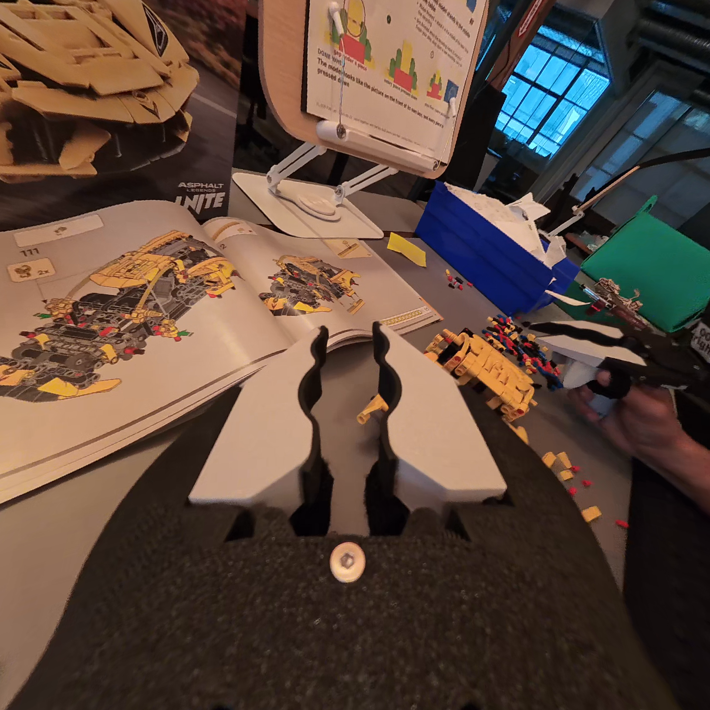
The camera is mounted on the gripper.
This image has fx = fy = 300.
**Is the open instruction booklet near (154,315) out past 16 centimeters from the camera?**
yes

**Could you estimate how far point (165,124) is from the camera? Tell me briefly.**
I'd say 24.9 centimeters.

**quick q: point (390,467) under 20 centimeters from the cam?**
yes

**I want to know how far point (291,20) is from the camera. Tell me briefly.**
I'd estimate 25.5 centimeters.

**Distance from camera to point (625,229): does it exceed 200 centimeters?**
no

**Please compute the straight-line distance between point (291,20) and the open instruction booklet near (154,315). Tell me briefly.**
Looks like 27.6 centimeters.

**I'd like to know how much farther point (581,237) is than point (368,108) from where the camera is. Tell me briefly.**
Around 209.5 centimeters deeper.

